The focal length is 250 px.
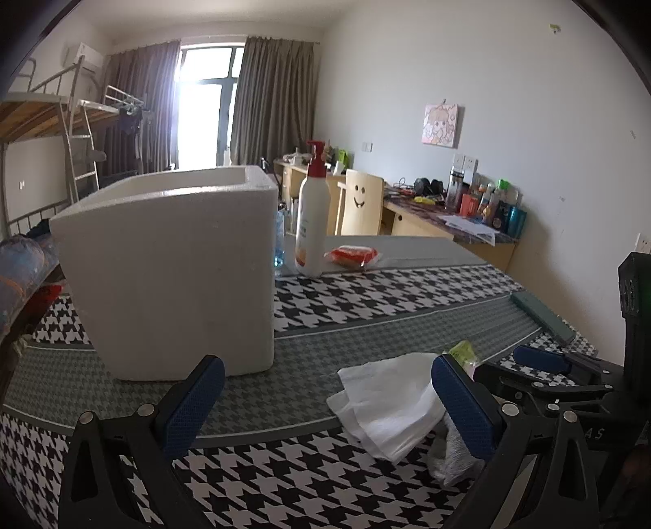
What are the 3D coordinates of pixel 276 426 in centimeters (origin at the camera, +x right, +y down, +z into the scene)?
(-4.0, 11.2, 17.1)

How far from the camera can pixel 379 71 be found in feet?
5.421

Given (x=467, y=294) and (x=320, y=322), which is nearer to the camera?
(x=320, y=322)

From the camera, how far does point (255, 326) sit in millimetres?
184

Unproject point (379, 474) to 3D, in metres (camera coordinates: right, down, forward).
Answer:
(0.038, 0.139, 0.141)

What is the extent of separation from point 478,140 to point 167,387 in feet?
5.267

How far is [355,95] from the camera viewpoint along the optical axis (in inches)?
83.01

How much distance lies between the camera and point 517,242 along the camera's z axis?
2.973 feet

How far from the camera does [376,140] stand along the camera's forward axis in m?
1.946

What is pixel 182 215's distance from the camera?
12.4 centimetres

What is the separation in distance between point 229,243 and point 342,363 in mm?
159

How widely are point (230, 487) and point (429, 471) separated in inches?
5.67

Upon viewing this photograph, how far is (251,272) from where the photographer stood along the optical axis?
0.523ft

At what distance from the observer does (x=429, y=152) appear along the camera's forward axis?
142.5 cm

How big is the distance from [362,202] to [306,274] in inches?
36.97

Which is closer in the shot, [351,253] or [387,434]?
[387,434]

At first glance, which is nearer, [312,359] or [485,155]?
[312,359]
